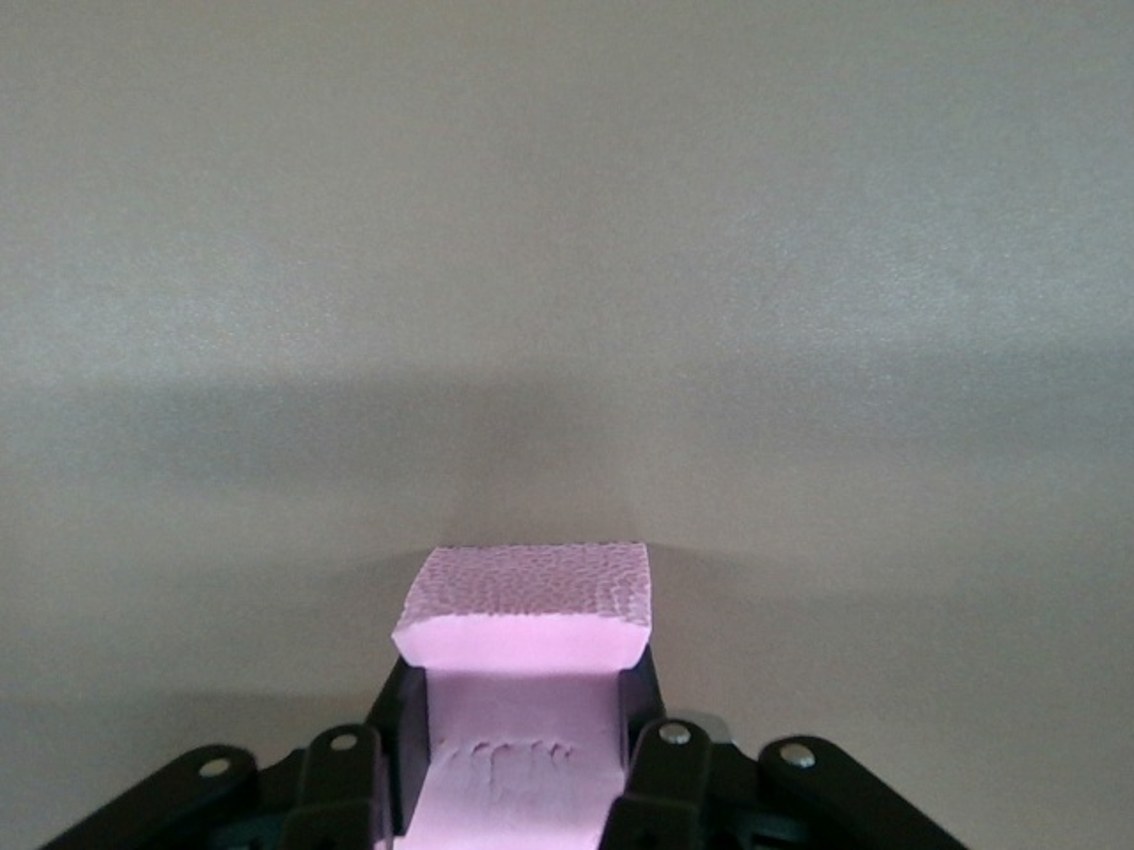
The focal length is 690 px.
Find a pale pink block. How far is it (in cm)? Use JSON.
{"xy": [502, 610], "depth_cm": 13.8}
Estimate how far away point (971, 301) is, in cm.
18.5
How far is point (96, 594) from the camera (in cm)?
20.6
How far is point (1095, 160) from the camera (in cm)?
18.0
